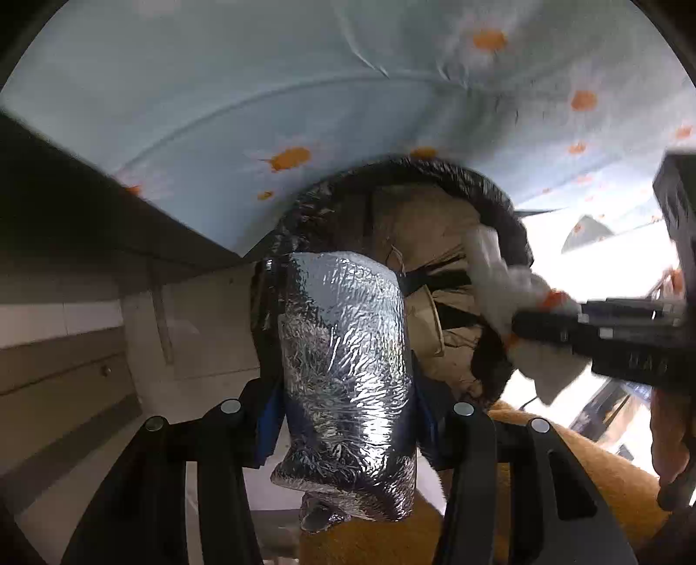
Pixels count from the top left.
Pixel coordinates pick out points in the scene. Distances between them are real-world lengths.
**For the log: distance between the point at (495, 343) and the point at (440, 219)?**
Straight line: 13.7cm.

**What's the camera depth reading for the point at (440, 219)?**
Roughly 25.4cm from the viewpoint.

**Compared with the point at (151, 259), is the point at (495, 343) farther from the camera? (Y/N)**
N

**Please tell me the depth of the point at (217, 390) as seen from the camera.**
I'd estimate 64.6cm.

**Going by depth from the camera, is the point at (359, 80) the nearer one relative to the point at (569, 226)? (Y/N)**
Y

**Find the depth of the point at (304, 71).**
The camera is 7.6cm from the point at (304, 71).

